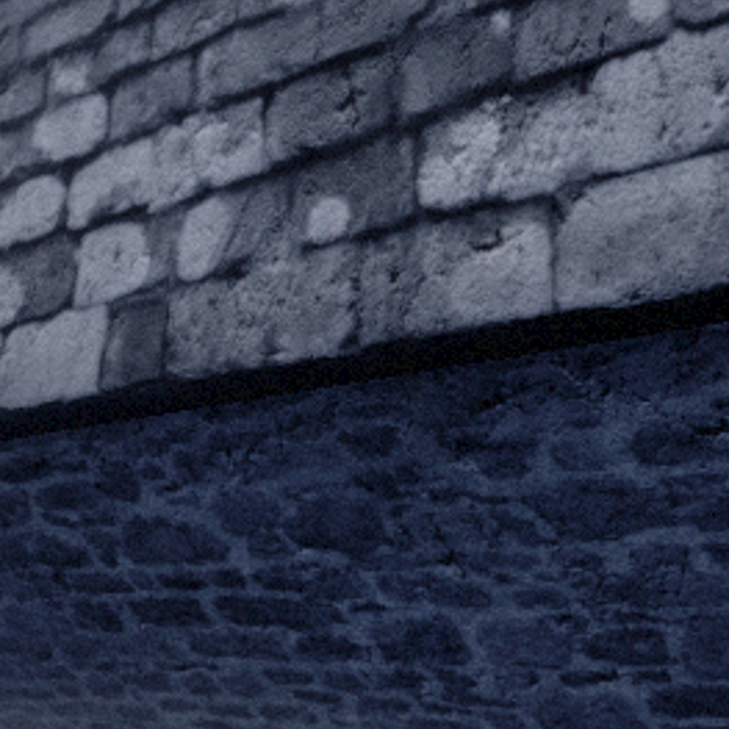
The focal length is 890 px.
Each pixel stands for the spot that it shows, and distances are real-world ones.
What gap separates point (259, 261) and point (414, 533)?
3.49 feet

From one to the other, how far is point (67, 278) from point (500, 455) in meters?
1.66

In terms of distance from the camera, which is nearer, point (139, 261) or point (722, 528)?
point (722, 528)

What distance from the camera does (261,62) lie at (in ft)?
10.1

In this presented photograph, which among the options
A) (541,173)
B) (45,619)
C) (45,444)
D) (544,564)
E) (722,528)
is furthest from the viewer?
(45,619)

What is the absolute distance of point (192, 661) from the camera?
12.6ft

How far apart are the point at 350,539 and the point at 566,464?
2.82 feet

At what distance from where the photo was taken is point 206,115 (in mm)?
3139

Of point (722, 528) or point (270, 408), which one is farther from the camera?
point (270, 408)

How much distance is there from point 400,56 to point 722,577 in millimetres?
1854

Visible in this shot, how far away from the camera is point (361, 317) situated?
2553 mm

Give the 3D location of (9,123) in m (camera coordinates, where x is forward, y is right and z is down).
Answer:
(3.66, -1.44, -0.94)

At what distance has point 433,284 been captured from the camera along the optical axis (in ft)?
8.15

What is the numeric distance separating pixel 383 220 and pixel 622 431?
0.92 metres

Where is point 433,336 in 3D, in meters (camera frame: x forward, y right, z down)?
(2.47, 0.18, -0.06)

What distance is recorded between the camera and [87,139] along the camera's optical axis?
340cm

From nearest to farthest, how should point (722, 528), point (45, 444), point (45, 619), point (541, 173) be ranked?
point (541, 173), point (722, 528), point (45, 444), point (45, 619)

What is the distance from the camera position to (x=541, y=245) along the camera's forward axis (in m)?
2.38

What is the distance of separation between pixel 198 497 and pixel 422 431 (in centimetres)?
100

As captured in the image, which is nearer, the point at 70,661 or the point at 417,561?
the point at 417,561

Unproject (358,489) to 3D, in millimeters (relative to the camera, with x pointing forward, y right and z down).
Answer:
(3052, -25, 449)

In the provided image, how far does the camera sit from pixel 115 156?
10.8 ft

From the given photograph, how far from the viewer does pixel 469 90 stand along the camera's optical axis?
8.74ft
